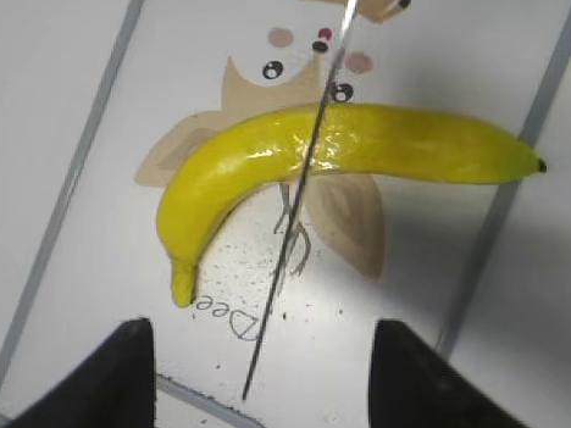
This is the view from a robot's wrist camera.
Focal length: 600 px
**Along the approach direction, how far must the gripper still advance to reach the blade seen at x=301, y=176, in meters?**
0.17 m

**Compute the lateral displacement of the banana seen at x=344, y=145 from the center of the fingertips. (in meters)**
Right: 0.04 m

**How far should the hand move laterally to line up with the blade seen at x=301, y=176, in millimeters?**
Right: 22 mm

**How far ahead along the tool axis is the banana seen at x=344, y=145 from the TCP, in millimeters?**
162 mm

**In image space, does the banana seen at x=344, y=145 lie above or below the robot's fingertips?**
Above

